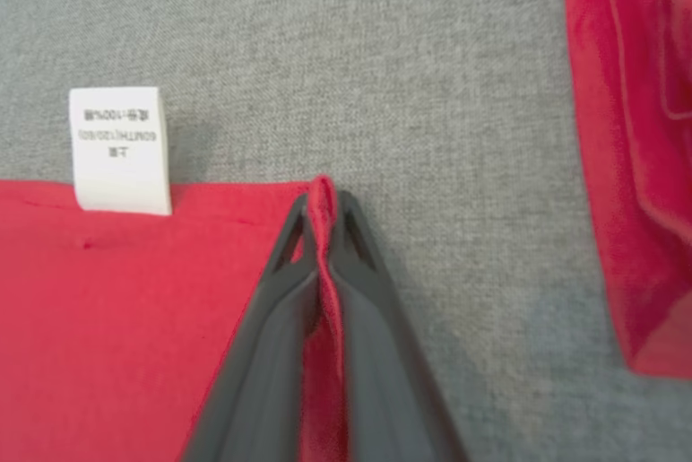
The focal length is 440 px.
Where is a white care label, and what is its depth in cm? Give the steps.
Position in the image: (115, 114)
Endpoints: (115, 88), (123, 211)
Apparent size = sqrt((123 - 115)**2 + (211 - 88)**2) = 123 px
Actual size ~ 3.1 cm
Depth = focal length * actual size / apparent size = 440 * 3.1 / 123 = 11.1 cm
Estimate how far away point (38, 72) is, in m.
0.158
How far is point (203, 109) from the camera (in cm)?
12.2
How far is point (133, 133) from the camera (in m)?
0.102
